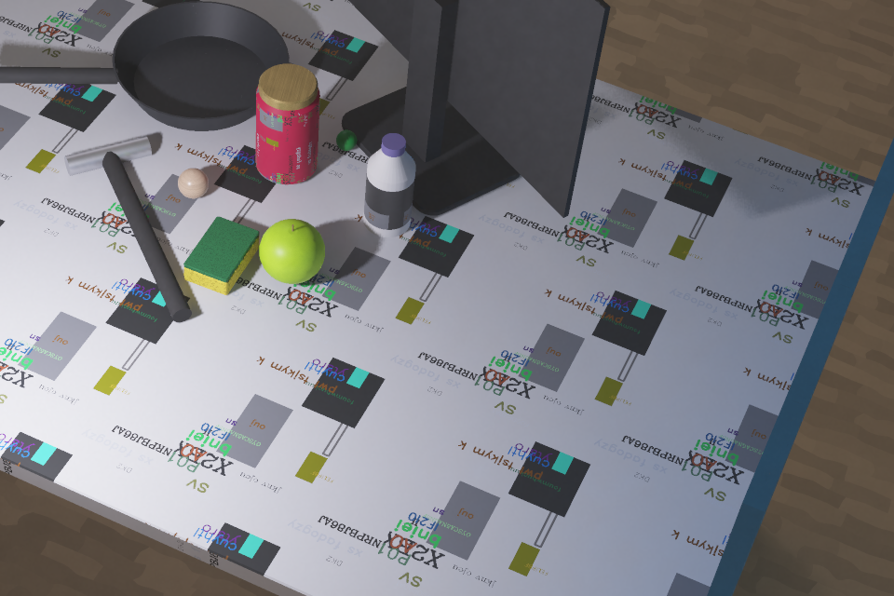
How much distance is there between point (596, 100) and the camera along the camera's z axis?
2487 millimetres

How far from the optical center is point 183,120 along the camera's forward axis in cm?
233.8

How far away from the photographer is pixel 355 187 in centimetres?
233.6

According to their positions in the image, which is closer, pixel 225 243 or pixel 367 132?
pixel 225 243

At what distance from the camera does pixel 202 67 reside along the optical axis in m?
2.46

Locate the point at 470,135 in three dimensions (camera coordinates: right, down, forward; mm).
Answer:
(32, -222, 2405)

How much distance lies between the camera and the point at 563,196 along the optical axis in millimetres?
2157

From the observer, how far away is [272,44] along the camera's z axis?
8.069ft

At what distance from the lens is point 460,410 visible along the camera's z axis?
2112mm

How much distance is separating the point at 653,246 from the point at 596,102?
275 millimetres

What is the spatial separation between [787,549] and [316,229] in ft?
4.10

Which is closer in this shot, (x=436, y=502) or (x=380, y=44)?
(x=436, y=502)

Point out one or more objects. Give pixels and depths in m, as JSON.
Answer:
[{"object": "sponge", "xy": [221, 255], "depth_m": 2.198}, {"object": "jar", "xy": [287, 124], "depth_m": 2.237}]

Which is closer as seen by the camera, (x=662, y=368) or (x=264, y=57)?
(x=662, y=368)

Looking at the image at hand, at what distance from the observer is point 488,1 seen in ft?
6.94

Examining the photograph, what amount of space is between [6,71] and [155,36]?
0.24 metres

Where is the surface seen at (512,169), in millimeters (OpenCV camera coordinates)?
(88, -172, 2369)

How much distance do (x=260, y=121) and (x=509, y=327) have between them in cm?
41.6
